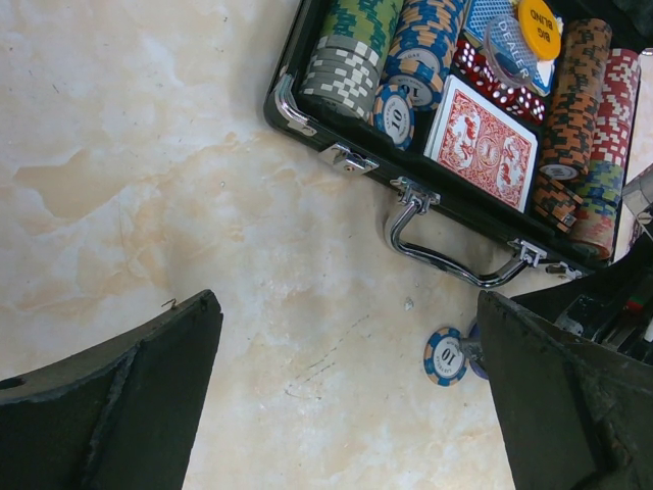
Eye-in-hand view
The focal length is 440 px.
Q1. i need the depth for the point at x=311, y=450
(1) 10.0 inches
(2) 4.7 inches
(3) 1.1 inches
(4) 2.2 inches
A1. 1

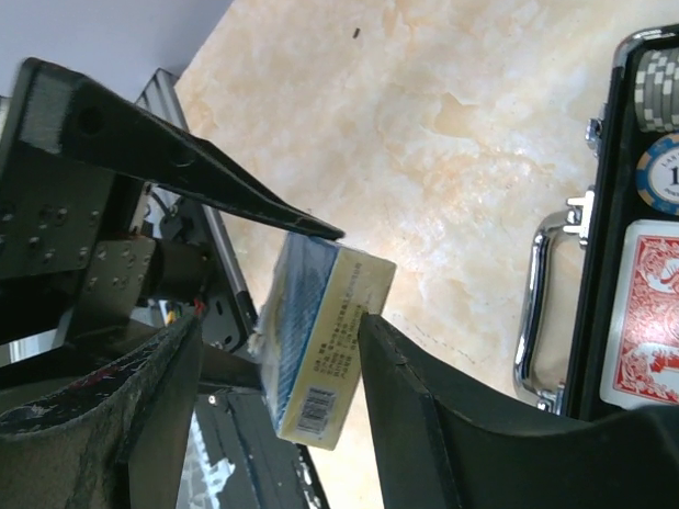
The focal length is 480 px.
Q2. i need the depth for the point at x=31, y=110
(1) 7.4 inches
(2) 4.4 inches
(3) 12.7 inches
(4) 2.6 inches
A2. 2

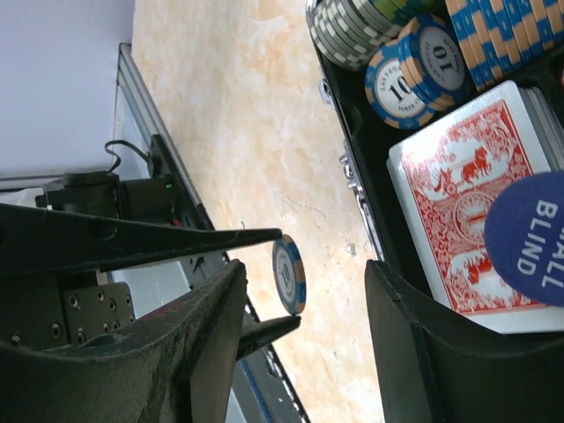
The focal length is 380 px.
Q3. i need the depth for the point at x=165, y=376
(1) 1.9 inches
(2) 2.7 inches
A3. 2

